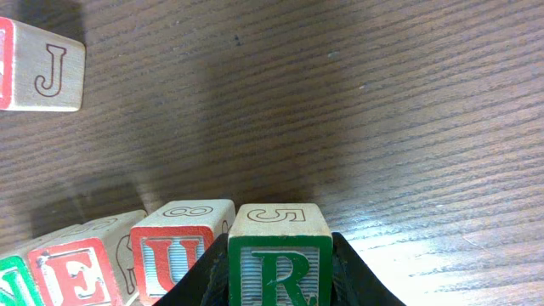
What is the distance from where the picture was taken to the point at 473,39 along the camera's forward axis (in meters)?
0.104

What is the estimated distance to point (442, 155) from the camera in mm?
110

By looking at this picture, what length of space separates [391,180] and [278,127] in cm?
5.2

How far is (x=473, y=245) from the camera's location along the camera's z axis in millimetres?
114

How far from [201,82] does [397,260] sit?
0.113 metres

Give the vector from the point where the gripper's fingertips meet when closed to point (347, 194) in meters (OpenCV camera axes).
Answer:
(0.032, -0.017, 0.021)

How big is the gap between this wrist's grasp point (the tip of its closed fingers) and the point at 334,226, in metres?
0.036

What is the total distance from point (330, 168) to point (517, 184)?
0.075 m

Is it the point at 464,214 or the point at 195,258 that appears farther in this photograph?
the point at 464,214

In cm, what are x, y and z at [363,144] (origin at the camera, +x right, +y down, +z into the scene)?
(3.6, -0.4, 11.3)

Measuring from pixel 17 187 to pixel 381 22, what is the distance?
0.582ft

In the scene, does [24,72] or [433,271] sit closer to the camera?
[24,72]

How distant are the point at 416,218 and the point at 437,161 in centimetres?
2.5

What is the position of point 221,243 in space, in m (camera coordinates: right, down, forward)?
(-0.017, 0.028, 0.087)

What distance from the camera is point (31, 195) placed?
0.129m

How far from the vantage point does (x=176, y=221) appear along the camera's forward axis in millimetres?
94

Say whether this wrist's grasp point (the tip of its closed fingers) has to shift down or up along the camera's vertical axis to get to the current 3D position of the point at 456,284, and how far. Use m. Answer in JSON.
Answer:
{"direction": "down", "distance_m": 0.023}

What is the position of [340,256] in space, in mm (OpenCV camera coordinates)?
(18, 28, 74)

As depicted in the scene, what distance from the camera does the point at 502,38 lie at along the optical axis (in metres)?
0.103

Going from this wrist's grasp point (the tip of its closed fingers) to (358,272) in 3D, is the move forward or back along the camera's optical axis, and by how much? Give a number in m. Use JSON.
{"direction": "back", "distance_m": 0.028}

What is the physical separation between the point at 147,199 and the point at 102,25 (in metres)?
0.077

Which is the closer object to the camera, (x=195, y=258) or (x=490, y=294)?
(x=195, y=258)

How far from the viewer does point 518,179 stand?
10.9cm

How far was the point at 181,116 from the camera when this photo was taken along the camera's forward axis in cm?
11.8

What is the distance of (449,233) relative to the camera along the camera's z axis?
114 millimetres
